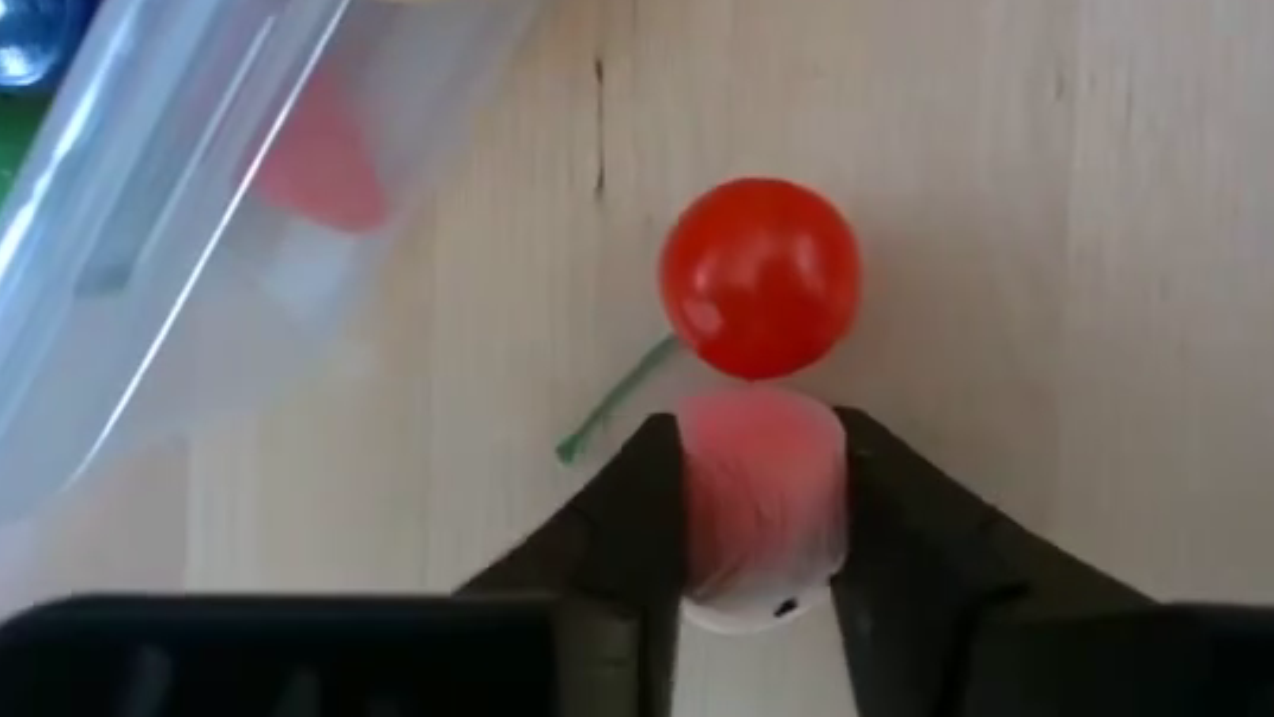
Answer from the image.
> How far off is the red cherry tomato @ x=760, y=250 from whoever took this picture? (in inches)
3.4 inches
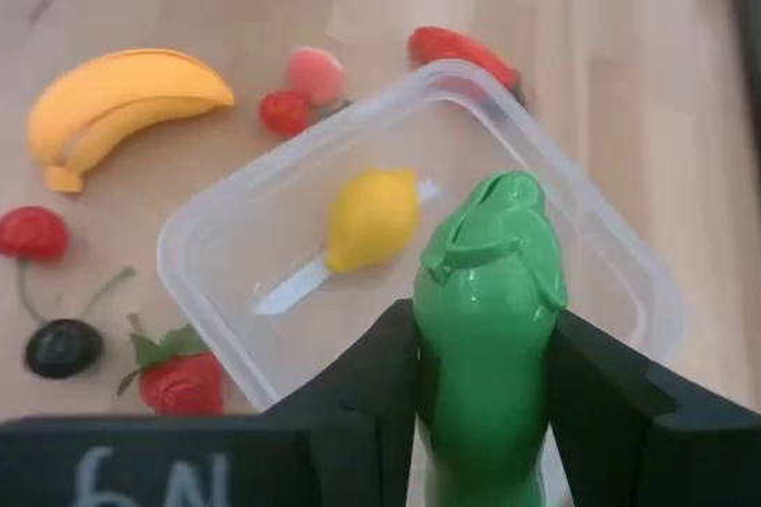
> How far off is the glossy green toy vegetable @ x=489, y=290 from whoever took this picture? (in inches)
3.4 inches
